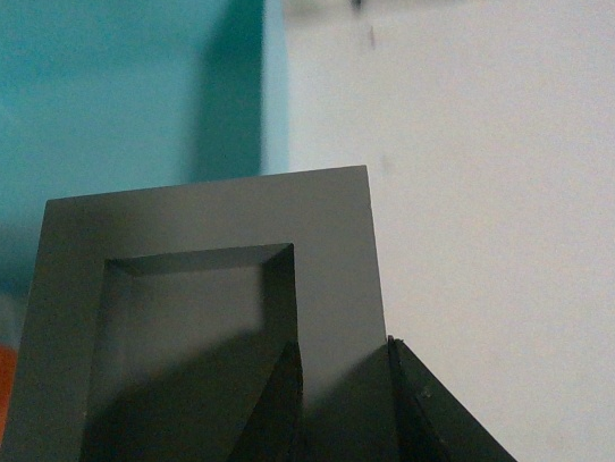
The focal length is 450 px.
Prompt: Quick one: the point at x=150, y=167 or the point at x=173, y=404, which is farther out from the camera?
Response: The point at x=150, y=167

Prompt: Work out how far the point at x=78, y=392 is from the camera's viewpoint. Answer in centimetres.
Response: 9.3 cm

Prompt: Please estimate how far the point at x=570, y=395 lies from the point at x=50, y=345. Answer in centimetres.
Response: 26.1 cm

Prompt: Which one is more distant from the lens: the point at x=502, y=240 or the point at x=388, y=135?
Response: The point at x=388, y=135

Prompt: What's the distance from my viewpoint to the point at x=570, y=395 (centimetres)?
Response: 24.9 cm

